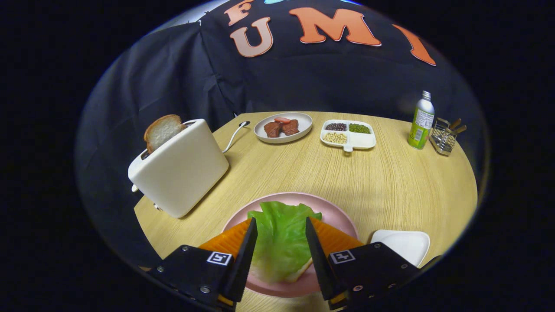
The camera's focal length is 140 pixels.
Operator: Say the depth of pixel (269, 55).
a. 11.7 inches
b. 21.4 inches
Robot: b. 21.4 inches
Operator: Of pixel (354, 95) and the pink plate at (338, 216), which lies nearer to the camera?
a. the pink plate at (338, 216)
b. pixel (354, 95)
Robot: a. the pink plate at (338, 216)
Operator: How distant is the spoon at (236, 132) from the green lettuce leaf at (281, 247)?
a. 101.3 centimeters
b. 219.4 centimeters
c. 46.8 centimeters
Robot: c. 46.8 centimeters
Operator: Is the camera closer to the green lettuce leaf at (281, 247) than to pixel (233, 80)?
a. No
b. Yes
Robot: b. Yes
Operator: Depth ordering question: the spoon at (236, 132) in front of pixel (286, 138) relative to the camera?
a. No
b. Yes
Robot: a. No
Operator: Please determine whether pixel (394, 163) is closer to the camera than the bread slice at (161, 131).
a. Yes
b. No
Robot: b. No
